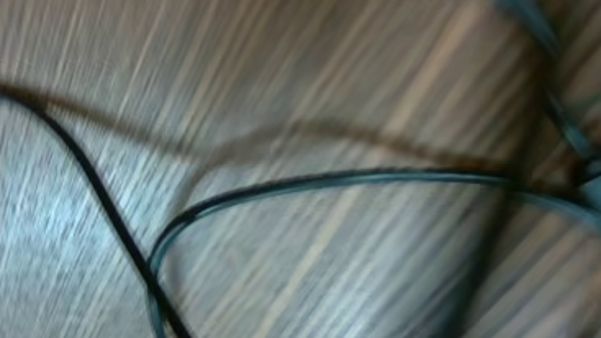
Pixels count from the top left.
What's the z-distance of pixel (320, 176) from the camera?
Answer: about 5.3 in
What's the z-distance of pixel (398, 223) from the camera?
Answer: about 5.6 in
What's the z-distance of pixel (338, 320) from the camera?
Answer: about 6.3 in
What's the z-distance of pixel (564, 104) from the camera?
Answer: about 5.0 in
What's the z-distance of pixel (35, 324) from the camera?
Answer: about 6.3 in
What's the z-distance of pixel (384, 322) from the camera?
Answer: about 6.3 in
